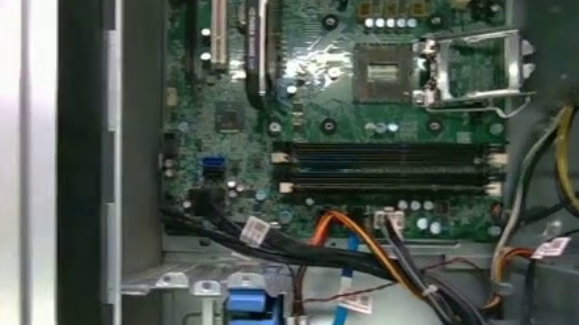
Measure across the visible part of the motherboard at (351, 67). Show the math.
Physical span ~ 24.1 cm
Endpoints: (167, 64), (506, 71)
Span in the image = sqrt((506 - 167)**2 + (71 - 64)**2) = 339 px
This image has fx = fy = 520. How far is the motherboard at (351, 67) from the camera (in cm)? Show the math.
Distance from the camera = focal length * physical span / span in the image = 520 * 24.1 / 339 = 37.0 cm
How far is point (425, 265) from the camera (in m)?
0.380
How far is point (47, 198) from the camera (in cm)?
40.6
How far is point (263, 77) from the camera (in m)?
0.308
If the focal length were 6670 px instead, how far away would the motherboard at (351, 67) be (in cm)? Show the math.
Distance from the camera = focal length * physical span / span in the image = 6670 * 24.1 / 339 = 474.2 cm
